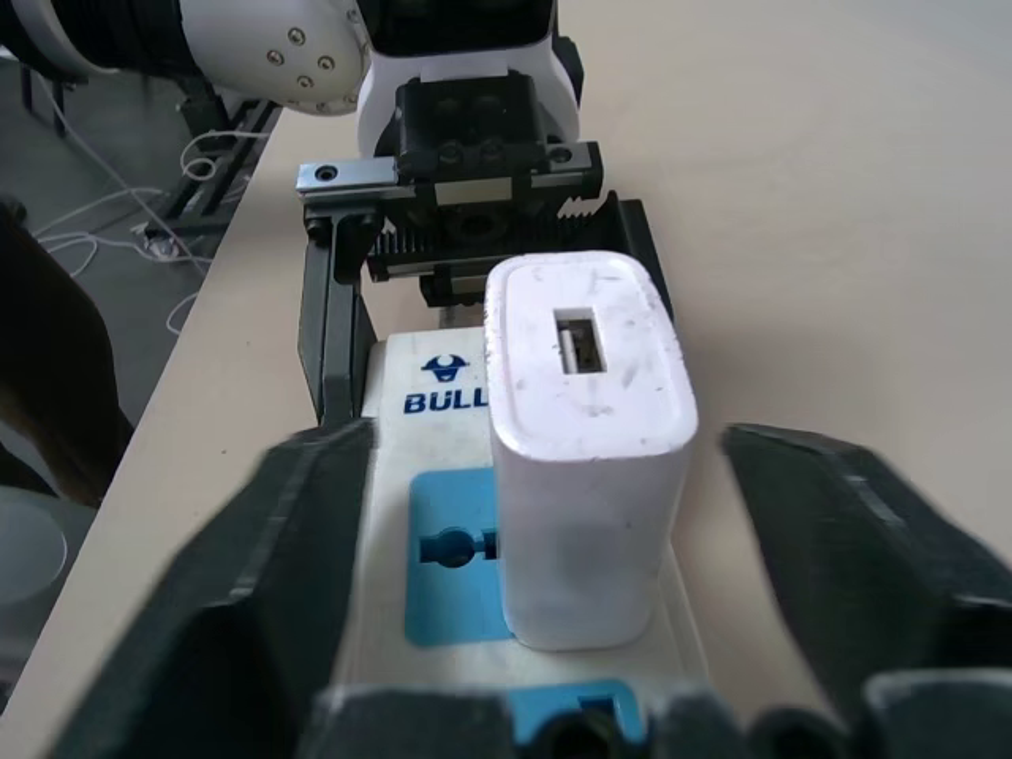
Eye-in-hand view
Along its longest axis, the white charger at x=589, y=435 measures six centimetres.
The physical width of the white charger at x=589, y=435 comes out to two centimetres.
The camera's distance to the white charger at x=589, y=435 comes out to seven centimetres.
